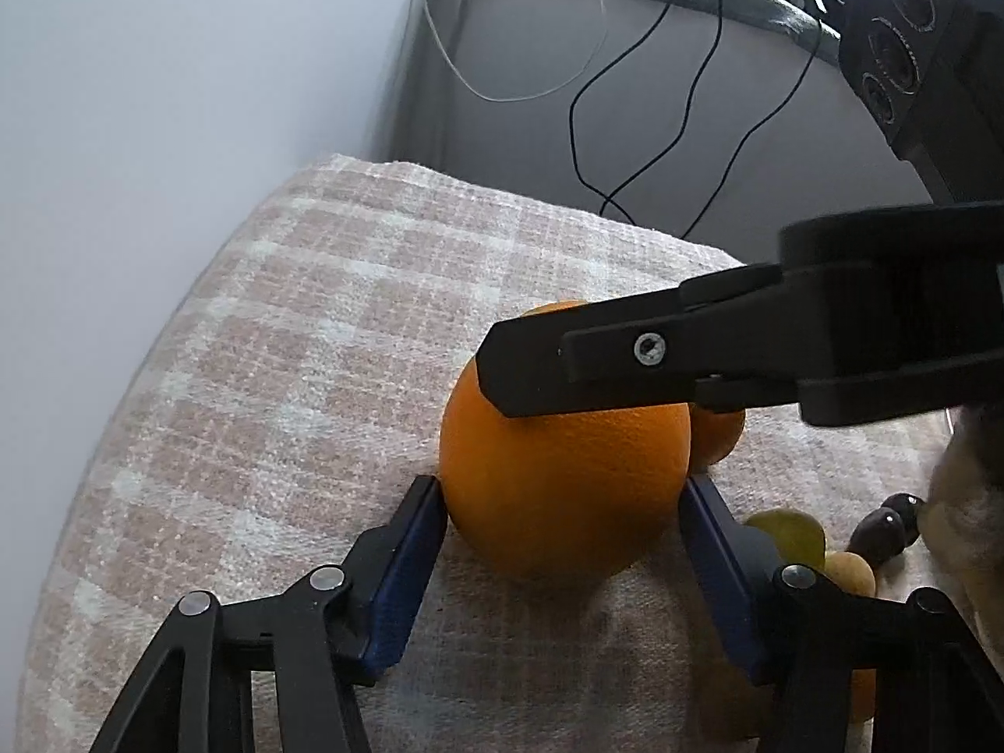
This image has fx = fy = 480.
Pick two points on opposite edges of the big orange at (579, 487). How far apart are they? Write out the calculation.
Physical size: about 5.6 cm
Opposite edges: (440, 457), (676, 508)
Apparent size = sqrt((676 - 440)^2 + (508 - 457)^2) = 241 px
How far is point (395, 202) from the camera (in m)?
0.221
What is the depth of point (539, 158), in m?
0.501
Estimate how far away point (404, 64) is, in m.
0.383
